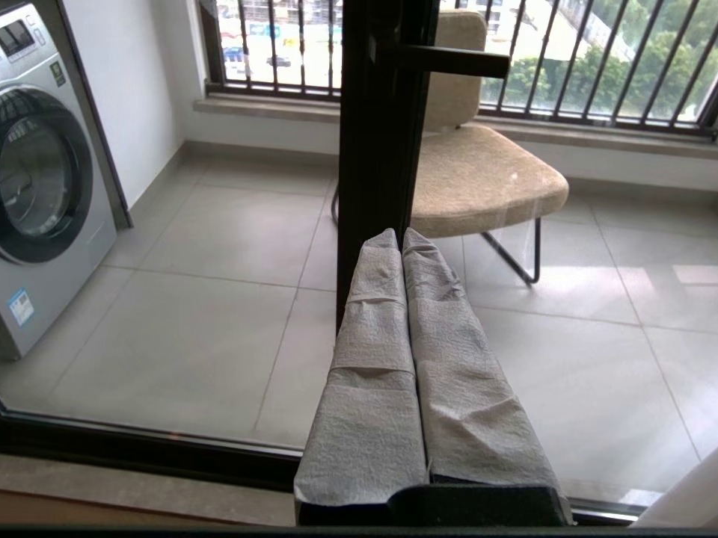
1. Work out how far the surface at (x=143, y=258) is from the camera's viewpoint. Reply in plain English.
That's 1.76 m.
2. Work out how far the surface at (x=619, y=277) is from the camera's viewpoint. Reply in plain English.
That's 1.76 m.
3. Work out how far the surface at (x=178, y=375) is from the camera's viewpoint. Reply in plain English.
That's 1.41 m.
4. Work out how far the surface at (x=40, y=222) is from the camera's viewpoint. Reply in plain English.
That's 1.36 m.
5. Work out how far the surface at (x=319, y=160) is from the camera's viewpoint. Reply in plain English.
That's 2.24 m.
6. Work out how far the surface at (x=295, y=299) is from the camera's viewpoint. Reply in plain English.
That's 1.65 m.
